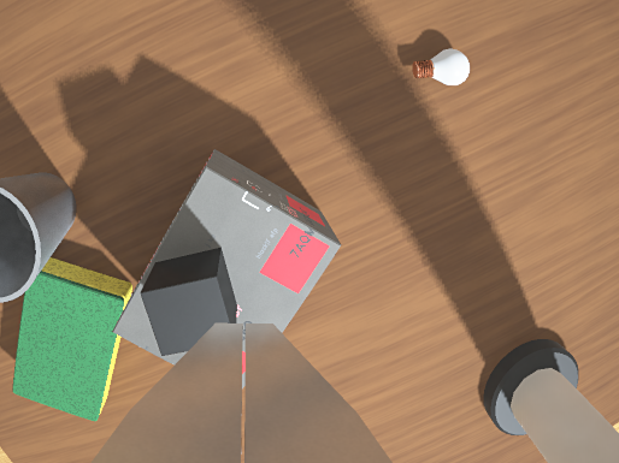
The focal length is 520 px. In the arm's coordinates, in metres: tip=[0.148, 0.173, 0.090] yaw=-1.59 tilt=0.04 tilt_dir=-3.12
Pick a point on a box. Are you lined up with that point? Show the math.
Box: pixel (252, 243)
Going straight down, the gripper lands at: (244, 214)
Gap right in the picture ≈ 0.004 m
Gap up in the picture ≈ -0.017 m
Picture right, in the arm's axes = (cos(yaw), sin(yaw)) = (cos(-1.59), sin(-1.59)) = (-0.019, -1.000)
Picture up, in the arm's axes = (-sin(yaw), cos(yaw)) = (1.000, -0.019)
Move = gap right * picture right + gap up * picture up = 0.004 * (-0.019, -1.000) + (-0.017) * (1.000, -0.019) = (-0.017, -0.004) m
Goal = tip + move = (0.148, 0.173) + (-0.017, -0.004) = (0.131, 0.169) m
Distance to move = sqrt((-0.017)^2 + (-0.004)^2) = 0.017 m
Lined up (within 0.02 m)? 0.017 < 0.02, so yes
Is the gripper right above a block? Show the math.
Block: pixel (188, 298)
Going straight down, the gripper lands at: (244, 214)
Gap right in the picture ≈ -0.025 m
Gap up in the picture ≈ -0.030 m
Picture right, in the arm's axes = (cos(yaw), sin(yaw)) = (cos(-1.59), sin(-1.59)) = (-0.019, -1.000)
Picture up, in the arm's axes = (-sin(yaw), cos(yaw)) = (1.000, -0.019)
Move = gap right * picture right + gap up * picture up = -0.025 * (-0.019, -1.000) + (-0.030) * (1.000, -0.019) = (-0.030, 0.026) m
Goal = tip + move = (0.148, 0.173) + (-0.030, 0.026) = (0.118, 0.199) m
Distance to move = sqrt((-0.030)^2 + 0.026^2) = 0.040 m
Lined up (within 0.02 m)? 0.040 >= 0.02, so no
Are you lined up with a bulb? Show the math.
Bulb: pixel (443, 67)
Going straight down, the gripper lands at: (244, 214)
Gap right in the picture ≈ 0.129 m
Gap up in the picture ≈ 0.085 m
Picture right, in the arm's axes = (cos(yaw), sin(yaw)) = (cos(-1.59), sin(-1.59)) = (-0.019, -1.000)
Picture up, in the arm's axes = (-sin(yaw), cos(yaw)) = (1.000, -0.019)
Move = gap right * picture right + gap up * picture up = 0.129 * (-0.019, -1.000) + 0.085 * (1.000, -0.019) = (0.083, -0.131) m
Goal = tip + move = (0.148, 0.173) + (0.083, -0.131) = (0.231, 0.042) m
Distance to move = sqrt(0.083^2 + (-0.131)^2) = 0.155 m
Lined up (within 0.02 m)? 0.155 >= 0.02, so no
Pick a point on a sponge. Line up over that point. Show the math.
Sponge: pixel (69, 338)
Going straight down, the gripper lands at: (244, 214)
Gap right in the picture ≈ -0.123 m
Gap up in the picture ≈ -0.104 m
Picture right, in the arm's axes = (cos(yaw), sin(yaw)) = (cos(-1.59), sin(-1.59)) = (-0.019, -1.000)
Picture up, in the arm's axes = (-sin(yaw), cos(yaw)) = (1.000, -0.019)
Move = gap right * picture right + gap up * picture up = -0.123 * (-0.019, -1.000) + (-0.104) * (1.000, -0.019) = (-0.102, 0.125) m
Goal = tip + move = (0.148, 0.173) + (-0.102, 0.125) = (0.046, 0.298) m
Distance to move = sqrt((-0.102)^2 + 0.125^2) = 0.161 m
Lined up before the move (within 0.02 m)? 0.161 >= 0.02, so no
